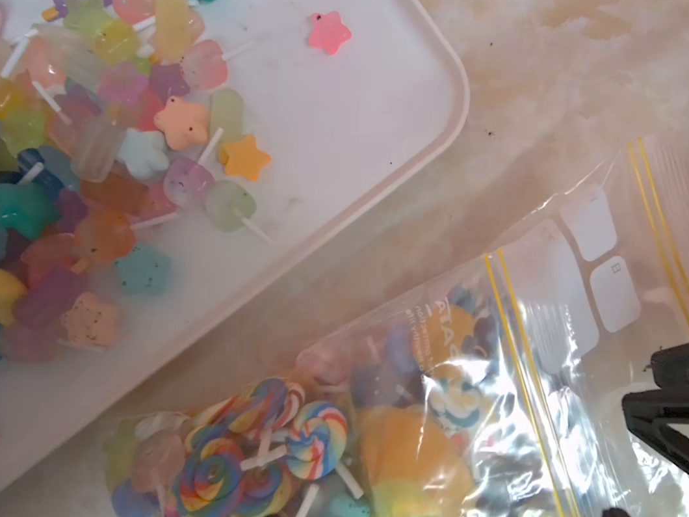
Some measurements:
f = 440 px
Prompt: From the camera, how far is the spot at pixel (578, 304), in cm?
Response: 15.6 centimeters.

Prompt: camera to the spot at pixel (339, 510) distance pls
In cm, please.
Response: 16.6 centimeters.

Prompt: Tell me if the spot at pixel (454, 459) is farther away than the spot at pixel (362, 106). Write 1 for yes and 0 for no.
Response: 0

